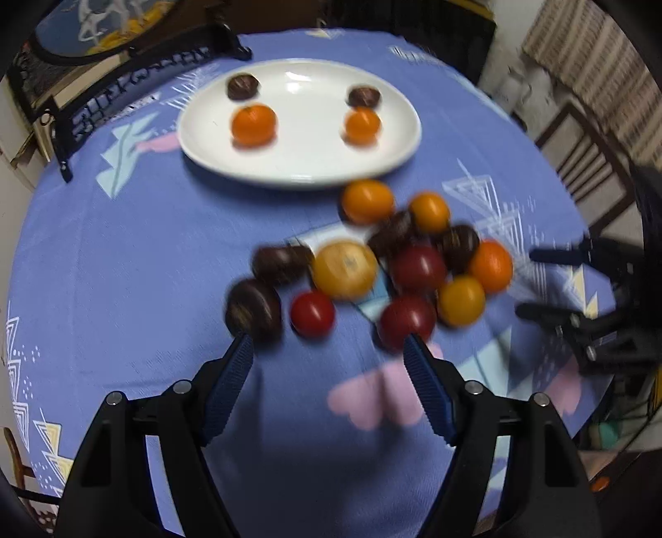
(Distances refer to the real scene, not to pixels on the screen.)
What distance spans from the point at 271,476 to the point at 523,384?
0.692 ft

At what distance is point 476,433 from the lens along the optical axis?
0.051 metres

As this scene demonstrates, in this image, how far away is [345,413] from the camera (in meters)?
0.146

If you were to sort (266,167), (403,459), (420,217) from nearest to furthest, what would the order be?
(403,459)
(420,217)
(266,167)

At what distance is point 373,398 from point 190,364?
0.126 metres

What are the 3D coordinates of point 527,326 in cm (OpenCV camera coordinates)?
(18.4, 5.0, 17.7)

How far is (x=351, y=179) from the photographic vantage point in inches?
7.00

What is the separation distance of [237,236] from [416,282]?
0.136m

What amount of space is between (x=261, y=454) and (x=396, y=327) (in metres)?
0.120

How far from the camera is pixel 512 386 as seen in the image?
15.4 centimetres

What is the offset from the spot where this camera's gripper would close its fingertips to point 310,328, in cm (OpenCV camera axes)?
(-1.0, -0.2, 1.6)

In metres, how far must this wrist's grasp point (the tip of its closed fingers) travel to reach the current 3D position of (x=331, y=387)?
0.045

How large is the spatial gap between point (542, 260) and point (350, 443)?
0.704ft

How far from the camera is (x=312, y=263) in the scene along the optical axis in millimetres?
158

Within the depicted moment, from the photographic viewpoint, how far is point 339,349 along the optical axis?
0.534 feet

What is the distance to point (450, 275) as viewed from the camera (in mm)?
181

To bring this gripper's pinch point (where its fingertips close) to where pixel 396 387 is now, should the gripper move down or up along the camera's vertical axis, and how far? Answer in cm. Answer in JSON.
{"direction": "down", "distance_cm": 4.3}

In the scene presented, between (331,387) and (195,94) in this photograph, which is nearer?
(331,387)

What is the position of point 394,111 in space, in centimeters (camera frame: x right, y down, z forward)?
(7.9, -18.9, 25.0)

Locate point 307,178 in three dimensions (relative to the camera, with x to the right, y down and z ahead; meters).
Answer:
(-0.014, -0.066, 0.169)

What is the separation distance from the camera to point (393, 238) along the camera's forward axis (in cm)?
16.4

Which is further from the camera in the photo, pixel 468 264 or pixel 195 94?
pixel 195 94

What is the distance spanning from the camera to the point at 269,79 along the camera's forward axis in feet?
0.865

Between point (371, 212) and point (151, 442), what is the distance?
0.788 feet

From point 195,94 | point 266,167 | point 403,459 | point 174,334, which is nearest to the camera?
point 403,459

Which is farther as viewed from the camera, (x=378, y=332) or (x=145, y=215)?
(x=145, y=215)

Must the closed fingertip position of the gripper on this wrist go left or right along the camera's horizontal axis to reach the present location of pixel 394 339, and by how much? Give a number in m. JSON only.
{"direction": "right", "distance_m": 0.040}
